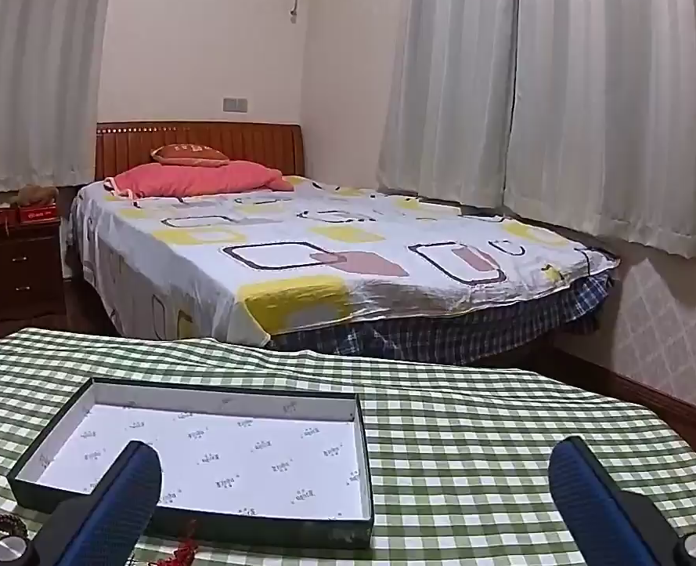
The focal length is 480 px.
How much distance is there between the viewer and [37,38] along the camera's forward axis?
1.904 meters

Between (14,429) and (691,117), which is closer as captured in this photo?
(14,429)

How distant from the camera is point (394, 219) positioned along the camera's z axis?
1715 millimetres

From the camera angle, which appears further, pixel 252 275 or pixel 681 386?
pixel 681 386

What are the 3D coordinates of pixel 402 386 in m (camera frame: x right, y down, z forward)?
(0.080, 0.151, 0.692)

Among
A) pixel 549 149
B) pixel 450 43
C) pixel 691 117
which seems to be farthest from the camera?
pixel 450 43

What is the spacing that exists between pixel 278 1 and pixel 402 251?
8.201 feet

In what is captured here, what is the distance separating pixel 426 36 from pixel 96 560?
2457 mm

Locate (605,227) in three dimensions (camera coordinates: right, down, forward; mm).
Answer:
(927, -211, 1552)

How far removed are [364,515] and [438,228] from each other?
1.323 meters

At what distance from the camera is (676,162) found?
1.319m

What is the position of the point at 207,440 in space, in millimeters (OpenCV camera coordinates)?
(-152, 168, 486)

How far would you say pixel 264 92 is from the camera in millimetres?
2976

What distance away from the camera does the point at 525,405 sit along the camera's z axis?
60.7cm

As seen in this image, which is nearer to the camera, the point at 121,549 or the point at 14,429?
the point at 121,549

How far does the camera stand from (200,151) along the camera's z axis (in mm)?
2410

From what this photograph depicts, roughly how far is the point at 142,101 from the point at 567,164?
2.285 m

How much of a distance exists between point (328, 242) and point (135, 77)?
2026 millimetres

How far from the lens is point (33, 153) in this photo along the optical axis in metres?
2.094

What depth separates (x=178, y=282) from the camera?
97.6cm

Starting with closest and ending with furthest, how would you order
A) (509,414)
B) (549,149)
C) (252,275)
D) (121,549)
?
(121,549) → (509,414) → (252,275) → (549,149)

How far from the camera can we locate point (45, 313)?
206.7 centimetres

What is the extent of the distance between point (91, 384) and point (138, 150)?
2.334m
